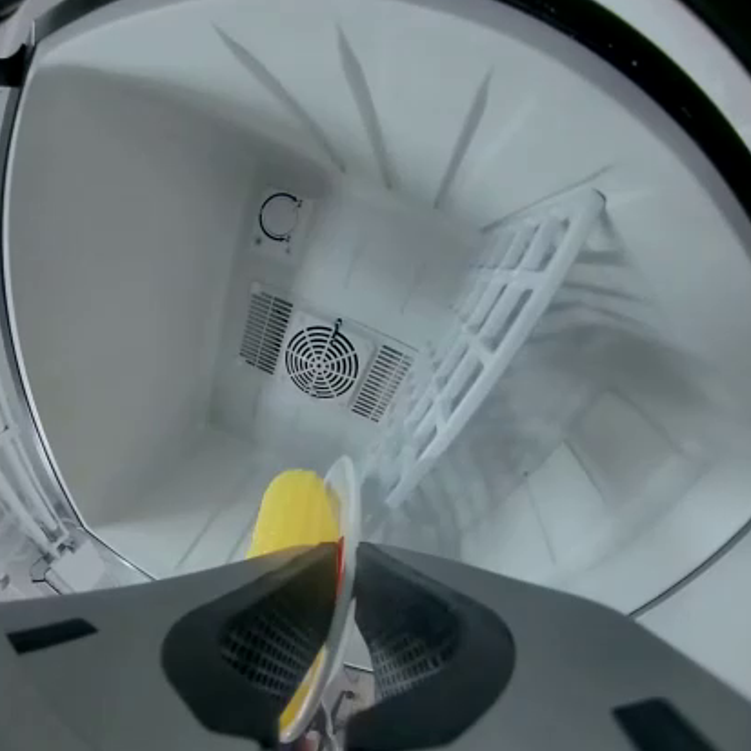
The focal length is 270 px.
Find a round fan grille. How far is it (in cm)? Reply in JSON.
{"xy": [322, 364], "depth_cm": 29.0}
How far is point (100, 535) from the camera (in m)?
0.212
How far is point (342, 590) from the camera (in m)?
0.106
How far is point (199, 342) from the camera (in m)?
0.281
